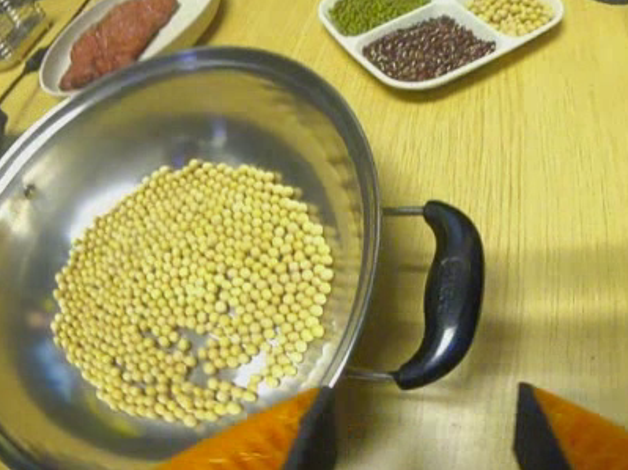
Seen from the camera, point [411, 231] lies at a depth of 26.1 cm.
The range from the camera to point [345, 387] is 22.9 cm.
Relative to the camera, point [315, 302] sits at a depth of 25.1 cm.
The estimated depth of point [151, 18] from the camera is 44.6 cm.
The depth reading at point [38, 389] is 25.4 cm.
